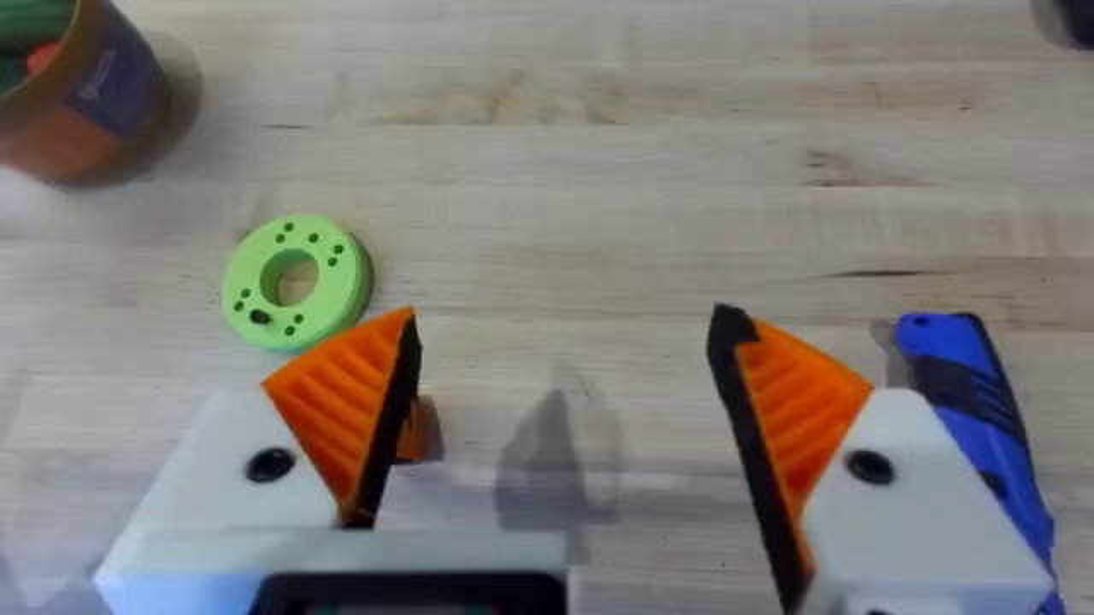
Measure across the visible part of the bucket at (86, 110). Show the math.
Physical span: about 11.3 cm
Opposite edges: (35, 175), (143, 38)
Span in pixels = sqrt((143 - 35)^2 + (175 - 38)^2) = 174 px
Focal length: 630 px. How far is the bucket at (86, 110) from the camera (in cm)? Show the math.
Depth = focal length * physical span / span in pixels = 630 * 11.3 / 174 = 40.9 cm
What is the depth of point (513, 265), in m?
0.40
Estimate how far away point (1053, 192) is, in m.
0.38
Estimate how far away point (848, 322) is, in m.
0.37
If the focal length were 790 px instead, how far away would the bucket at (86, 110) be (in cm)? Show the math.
Depth = focal length * physical span / span in pixels = 790 * 11.3 / 174 = 51.3 cm
